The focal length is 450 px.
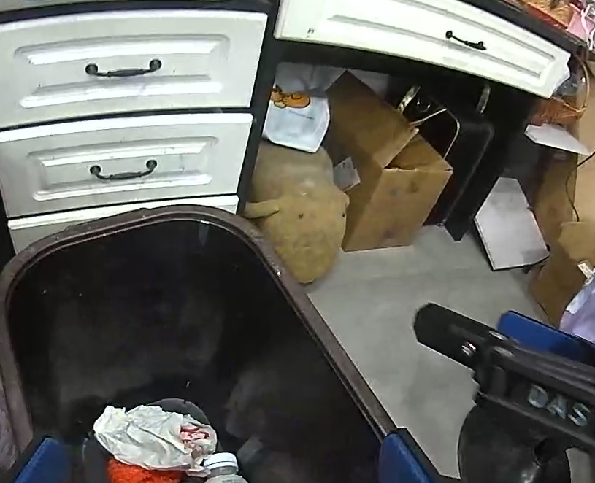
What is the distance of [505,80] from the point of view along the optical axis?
91.6 cm

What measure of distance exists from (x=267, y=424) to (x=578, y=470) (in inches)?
40.27

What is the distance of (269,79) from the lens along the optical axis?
73.2 cm

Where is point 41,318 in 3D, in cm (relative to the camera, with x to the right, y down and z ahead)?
(-19.6, 5.5, 30.1)

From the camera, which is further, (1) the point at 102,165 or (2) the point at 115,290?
(1) the point at 102,165

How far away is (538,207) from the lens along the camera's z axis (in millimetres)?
1503

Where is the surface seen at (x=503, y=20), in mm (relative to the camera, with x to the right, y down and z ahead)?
(441, -472, 785)

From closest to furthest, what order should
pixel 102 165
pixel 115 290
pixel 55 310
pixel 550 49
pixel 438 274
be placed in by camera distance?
pixel 55 310 → pixel 115 290 → pixel 102 165 → pixel 550 49 → pixel 438 274

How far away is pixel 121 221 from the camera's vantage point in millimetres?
329

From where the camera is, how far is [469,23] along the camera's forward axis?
0.770 metres

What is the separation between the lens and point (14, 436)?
19.4cm

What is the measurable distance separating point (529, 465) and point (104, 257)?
3.211ft

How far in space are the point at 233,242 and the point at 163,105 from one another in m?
0.415

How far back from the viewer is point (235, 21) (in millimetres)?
616

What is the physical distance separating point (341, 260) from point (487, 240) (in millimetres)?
539

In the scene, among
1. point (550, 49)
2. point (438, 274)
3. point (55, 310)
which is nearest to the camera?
point (55, 310)

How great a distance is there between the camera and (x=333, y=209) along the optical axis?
0.975m

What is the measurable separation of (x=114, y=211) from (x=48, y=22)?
0.367 m

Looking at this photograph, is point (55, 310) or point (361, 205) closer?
point (55, 310)

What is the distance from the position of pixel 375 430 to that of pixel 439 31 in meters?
0.763

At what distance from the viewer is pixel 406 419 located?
34.02 inches

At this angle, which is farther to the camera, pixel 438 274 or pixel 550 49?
pixel 438 274

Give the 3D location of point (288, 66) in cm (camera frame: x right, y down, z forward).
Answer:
(-0.9, -43.7, 106.3)
